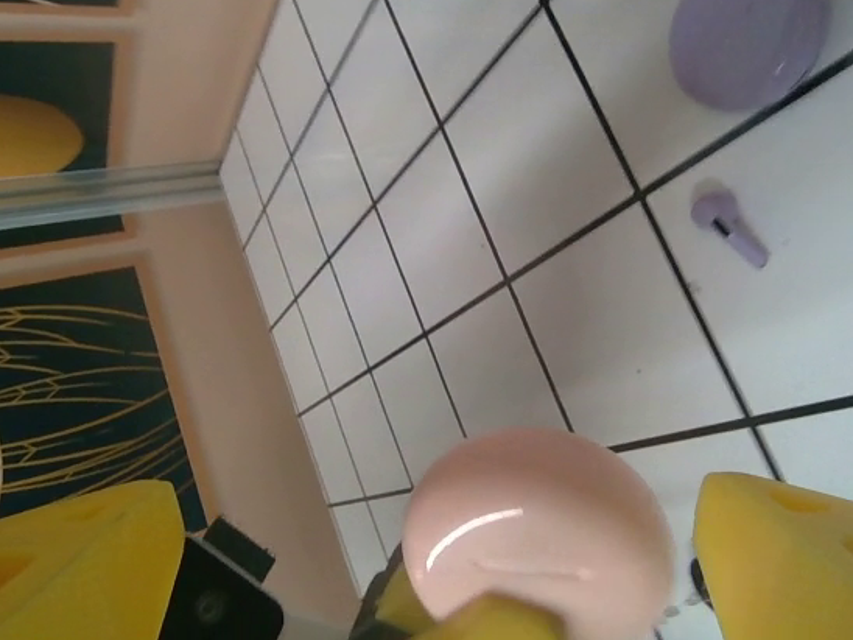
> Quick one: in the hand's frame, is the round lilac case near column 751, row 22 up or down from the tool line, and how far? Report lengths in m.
up: 0.060m
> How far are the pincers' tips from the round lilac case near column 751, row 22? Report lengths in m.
0.181m
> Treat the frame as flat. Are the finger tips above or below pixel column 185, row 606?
above
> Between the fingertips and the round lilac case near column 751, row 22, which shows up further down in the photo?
the fingertips
